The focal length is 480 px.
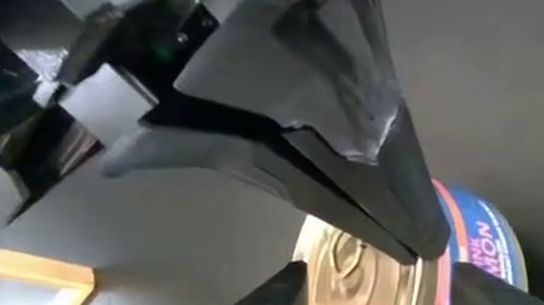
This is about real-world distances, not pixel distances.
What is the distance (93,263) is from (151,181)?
0.273 ft

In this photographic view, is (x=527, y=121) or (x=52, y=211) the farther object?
(x=52, y=211)

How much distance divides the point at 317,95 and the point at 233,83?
16 millimetres

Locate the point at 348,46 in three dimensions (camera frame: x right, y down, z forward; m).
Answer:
(0.016, -0.021, 0.097)

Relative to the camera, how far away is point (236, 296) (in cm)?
26.3

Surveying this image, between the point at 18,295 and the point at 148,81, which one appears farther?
the point at 18,295

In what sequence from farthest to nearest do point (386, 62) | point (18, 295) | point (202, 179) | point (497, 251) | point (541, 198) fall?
point (18, 295), point (202, 179), point (541, 198), point (497, 251), point (386, 62)

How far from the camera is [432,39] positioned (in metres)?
0.233

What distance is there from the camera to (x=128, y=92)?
9.8cm

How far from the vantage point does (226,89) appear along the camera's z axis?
0.090m

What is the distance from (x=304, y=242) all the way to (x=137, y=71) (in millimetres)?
93

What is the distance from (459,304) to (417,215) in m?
0.022

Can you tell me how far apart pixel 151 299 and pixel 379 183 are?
0.850ft

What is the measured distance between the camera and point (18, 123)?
0.128m

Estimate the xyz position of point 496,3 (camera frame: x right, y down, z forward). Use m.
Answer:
(0.103, -0.069, 0.213)

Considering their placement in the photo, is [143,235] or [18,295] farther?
[18,295]

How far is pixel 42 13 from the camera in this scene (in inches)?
3.54

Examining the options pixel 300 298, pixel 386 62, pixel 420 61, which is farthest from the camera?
pixel 420 61

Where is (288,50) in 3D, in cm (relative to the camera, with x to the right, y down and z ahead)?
(0.3, -1.8, 8.6)

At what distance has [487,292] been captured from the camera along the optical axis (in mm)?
79

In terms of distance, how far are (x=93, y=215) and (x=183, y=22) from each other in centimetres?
35.5

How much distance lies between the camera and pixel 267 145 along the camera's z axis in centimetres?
10.3

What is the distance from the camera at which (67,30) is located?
0.293 ft
